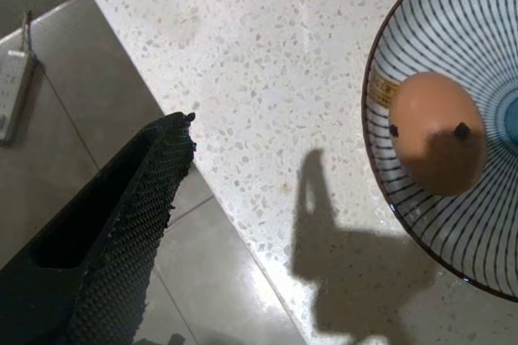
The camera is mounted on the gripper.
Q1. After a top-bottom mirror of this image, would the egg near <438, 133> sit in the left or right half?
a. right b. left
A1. a. right

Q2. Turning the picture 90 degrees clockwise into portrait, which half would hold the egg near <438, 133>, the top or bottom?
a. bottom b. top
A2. a. bottom

